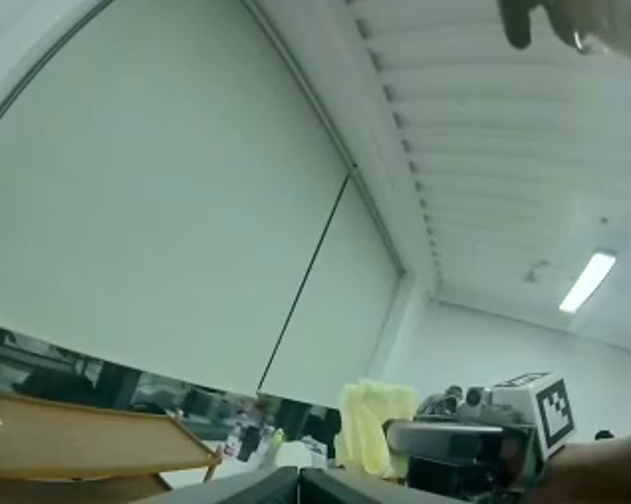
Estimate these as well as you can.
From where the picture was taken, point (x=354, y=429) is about 0.200 meters away.
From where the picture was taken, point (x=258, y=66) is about 1.503 meters away.
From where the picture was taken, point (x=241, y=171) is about 1.468 meters away.
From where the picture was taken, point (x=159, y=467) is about 0.555 meters away.
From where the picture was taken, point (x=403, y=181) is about 2.552 meters away.
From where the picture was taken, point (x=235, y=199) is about 1.449 meters away.
